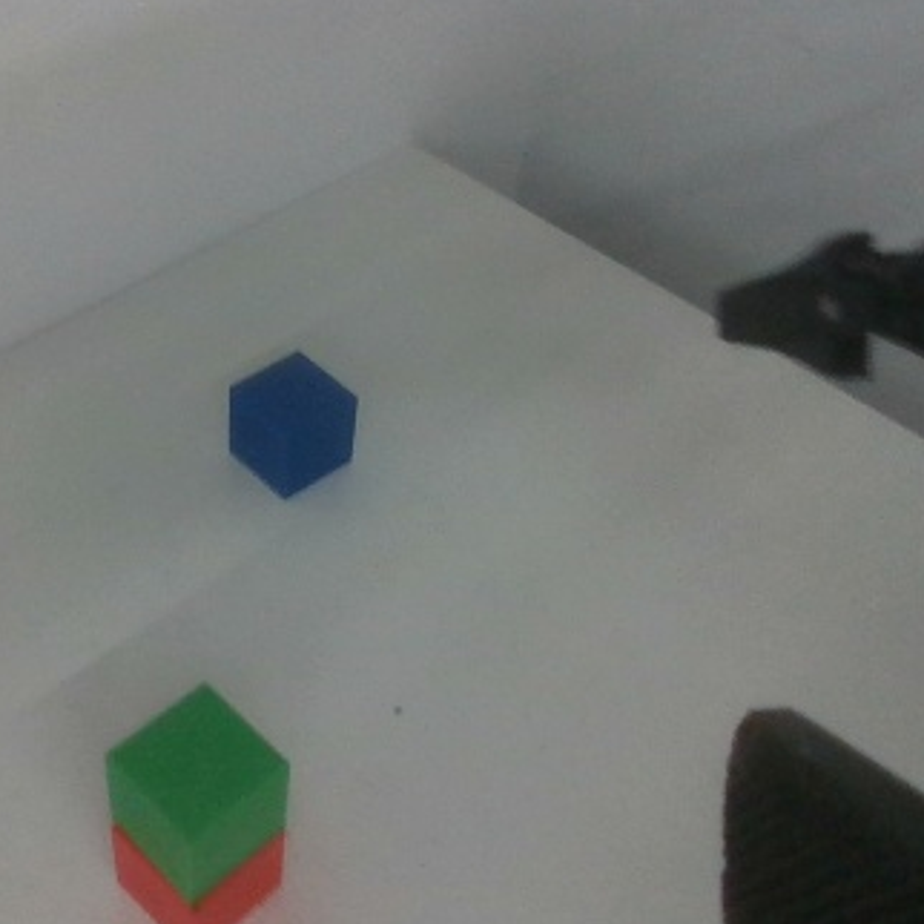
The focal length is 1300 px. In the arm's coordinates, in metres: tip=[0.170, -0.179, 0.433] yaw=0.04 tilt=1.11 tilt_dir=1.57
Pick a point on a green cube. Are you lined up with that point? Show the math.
Green cube: pixel (193, 770)
Going straight down, the gripper lands: below the image
Offset right in the image: about -0.018 m
Offset up in the image: about 0.188 m
Image right, in the arm's axes = (cos(yaw), sin(yaw)) = (cos(0.04), sin(0.04)) = (0.999, 0.040)
Image up, in the arm's axes = (-sin(yaw), cos(yaw)) = (-0.040, 0.999)
Move = offset right * image right + offset up * image up = -0.018 * (0.999, 0.040) + 0.188 * (-0.040, 0.999) = (-0.026, 0.187) m
New position = tip + move = (0.170, -0.179) + (-0.026, 0.187) = (0.144, 0.008) m
Distance to move = sqrt((-0.026)^2 + 0.187^2) = 0.189 m
Lined up (within 0.02 m)? 0.189 >= 0.02, so no
